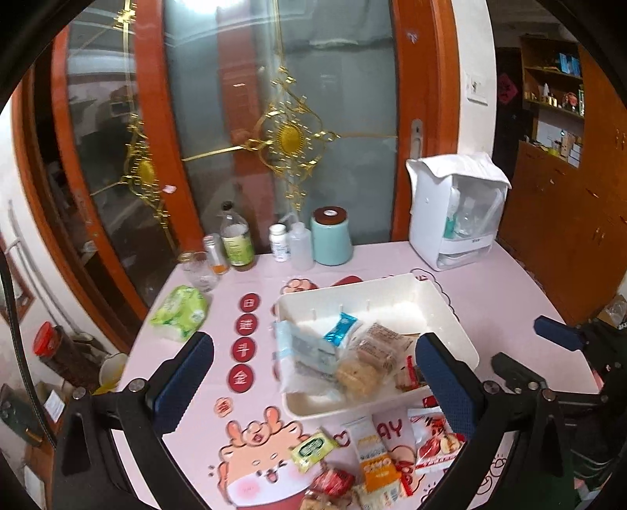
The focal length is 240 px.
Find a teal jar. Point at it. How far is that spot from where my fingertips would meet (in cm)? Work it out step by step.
Where the fingertips would meet: at (311, 329), depth ~ 13.1 cm
Teal jar: at (329, 222), depth ~ 59.2 cm
Ahead = object depth - fingertip depth = 59.2 - 13.1 = 46.1 cm
Right of the fingertips ~ 4.6 cm
Down from the fingertips ~ -14.3 cm
Total distance = sqrt(ahead**2 + right**2 + down**2) = sqrt(46.1**2 + 4.6**2 + (-14.3)**2) = 48.5 cm
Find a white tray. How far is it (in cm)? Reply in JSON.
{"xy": [408, 305], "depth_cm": 51.8}
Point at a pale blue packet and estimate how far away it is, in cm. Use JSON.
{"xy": [347, 325], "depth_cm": 47.1}
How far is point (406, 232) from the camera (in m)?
0.728
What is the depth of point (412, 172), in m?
0.577
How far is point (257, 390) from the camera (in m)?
0.388
